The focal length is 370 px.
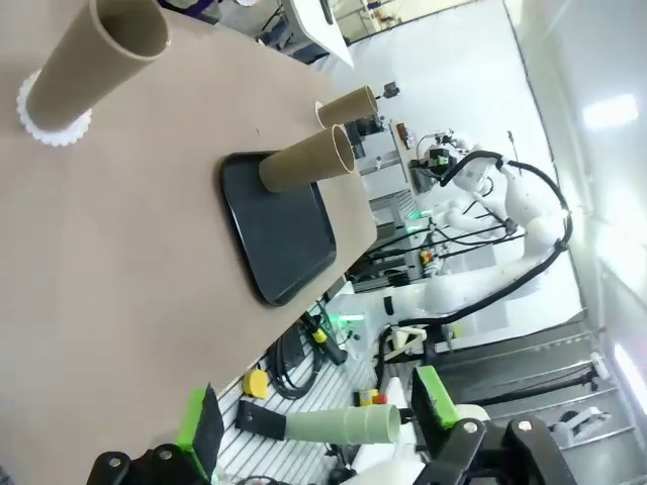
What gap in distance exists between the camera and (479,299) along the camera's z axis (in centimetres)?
90.7

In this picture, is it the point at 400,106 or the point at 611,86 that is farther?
the point at 400,106

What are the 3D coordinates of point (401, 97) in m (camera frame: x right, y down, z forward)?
(0.838, -1.511, 3.347)

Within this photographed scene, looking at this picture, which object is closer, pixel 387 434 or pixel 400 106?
pixel 387 434

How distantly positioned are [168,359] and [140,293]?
83 millimetres

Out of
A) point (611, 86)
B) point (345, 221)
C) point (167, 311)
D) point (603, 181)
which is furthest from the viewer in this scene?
point (603, 181)

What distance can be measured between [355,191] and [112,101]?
85.4cm

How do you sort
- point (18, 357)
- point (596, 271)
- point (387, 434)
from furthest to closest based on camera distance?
point (596, 271)
point (387, 434)
point (18, 357)

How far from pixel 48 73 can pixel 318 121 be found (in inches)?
33.36

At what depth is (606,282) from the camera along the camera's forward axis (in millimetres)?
3180

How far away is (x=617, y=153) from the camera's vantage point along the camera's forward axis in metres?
2.253

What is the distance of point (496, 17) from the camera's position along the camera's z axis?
9.287 feet

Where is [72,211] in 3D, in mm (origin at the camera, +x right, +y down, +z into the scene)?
(-247, -39, 312)

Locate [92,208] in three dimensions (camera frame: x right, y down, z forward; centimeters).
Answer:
(-23.6, -4.4, 33.5)

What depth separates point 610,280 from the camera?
3034 mm

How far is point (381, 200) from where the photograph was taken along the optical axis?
2.661m

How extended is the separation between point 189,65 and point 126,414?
1.679 feet

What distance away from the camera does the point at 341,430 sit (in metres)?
0.687

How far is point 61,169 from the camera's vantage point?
30.3 centimetres

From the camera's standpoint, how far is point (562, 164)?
3318 mm

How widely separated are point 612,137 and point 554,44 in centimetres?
120.3

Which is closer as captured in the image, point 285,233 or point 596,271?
point 285,233

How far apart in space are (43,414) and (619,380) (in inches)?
177.89
